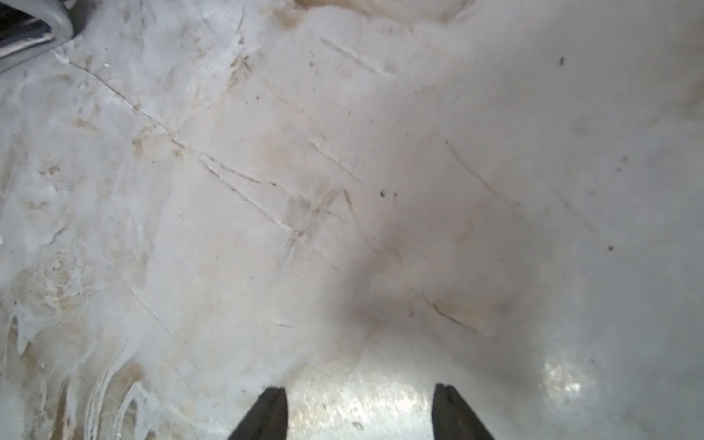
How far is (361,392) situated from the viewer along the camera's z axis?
118 mm

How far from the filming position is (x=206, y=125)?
13.4 cm

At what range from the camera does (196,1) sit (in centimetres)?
13.2

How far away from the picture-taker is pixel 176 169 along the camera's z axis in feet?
0.462

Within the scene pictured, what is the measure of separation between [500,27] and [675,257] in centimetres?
7.8

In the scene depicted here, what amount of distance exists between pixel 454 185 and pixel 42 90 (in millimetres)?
207

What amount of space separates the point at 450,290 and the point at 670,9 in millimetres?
93

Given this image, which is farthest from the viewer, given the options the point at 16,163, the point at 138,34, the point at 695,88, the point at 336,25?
the point at 16,163

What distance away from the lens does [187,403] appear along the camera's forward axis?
14.7 centimetres

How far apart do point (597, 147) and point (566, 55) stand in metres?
0.026

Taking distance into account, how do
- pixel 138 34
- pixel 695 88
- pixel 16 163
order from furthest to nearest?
1. pixel 16 163
2. pixel 138 34
3. pixel 695 88

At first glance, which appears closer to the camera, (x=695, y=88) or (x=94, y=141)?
(x=695, y=88)

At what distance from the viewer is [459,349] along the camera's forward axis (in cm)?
10.6

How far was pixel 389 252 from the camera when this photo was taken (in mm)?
112

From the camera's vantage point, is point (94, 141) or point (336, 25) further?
point (94, 141)

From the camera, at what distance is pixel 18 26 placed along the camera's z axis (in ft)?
0.504

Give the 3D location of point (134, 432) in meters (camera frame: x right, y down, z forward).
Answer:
(-0.107, 0.098, 0.161)

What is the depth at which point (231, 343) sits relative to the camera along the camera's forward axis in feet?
0.449

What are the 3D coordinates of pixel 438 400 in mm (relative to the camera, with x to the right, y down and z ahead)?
(25, 48, 90)

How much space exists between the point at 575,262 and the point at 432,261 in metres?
0.042

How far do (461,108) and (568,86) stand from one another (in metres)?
0.030

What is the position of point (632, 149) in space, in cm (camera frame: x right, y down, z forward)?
(7.8, -1.8, 8.7)

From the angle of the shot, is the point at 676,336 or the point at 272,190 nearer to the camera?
the point at 676,336
